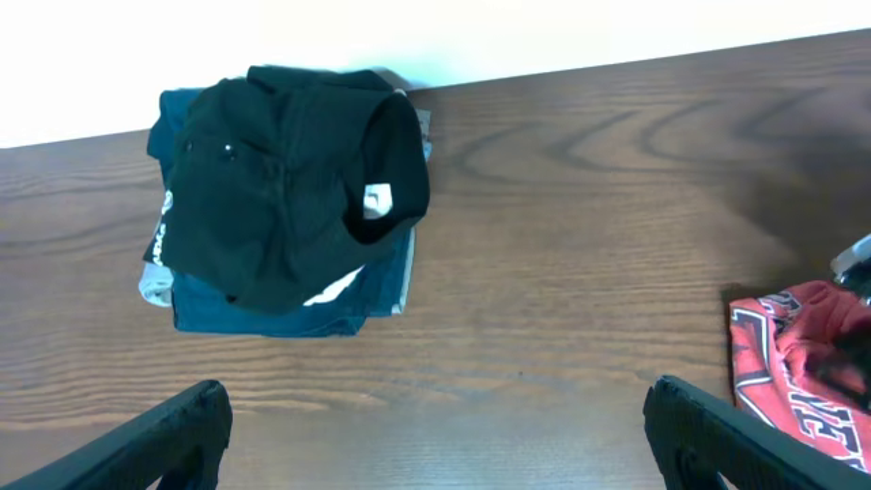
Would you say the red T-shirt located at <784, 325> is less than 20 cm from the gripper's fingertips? No.
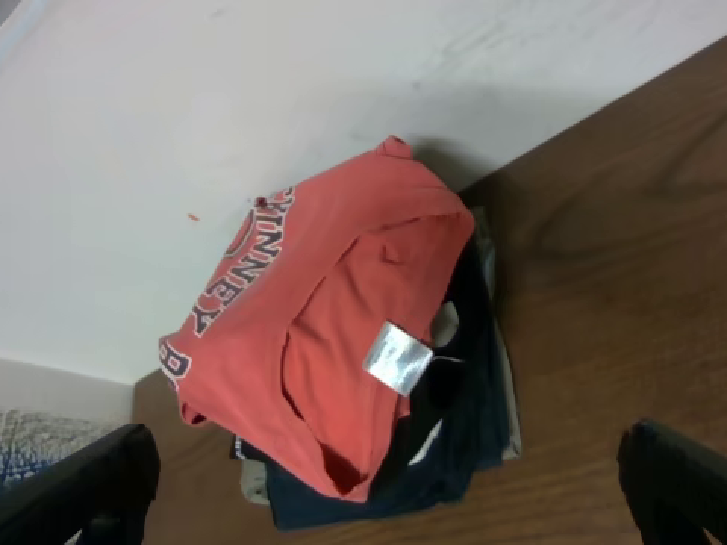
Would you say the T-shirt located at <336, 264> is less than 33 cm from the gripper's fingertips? Yes.
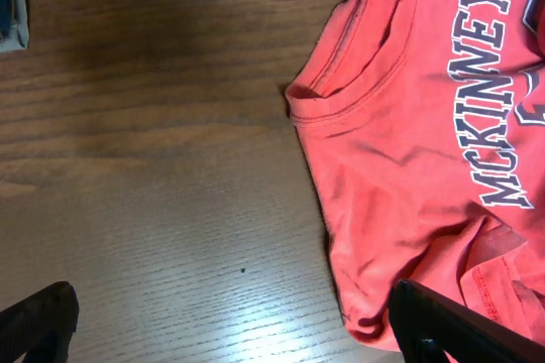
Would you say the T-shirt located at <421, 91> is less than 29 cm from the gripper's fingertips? Yes.
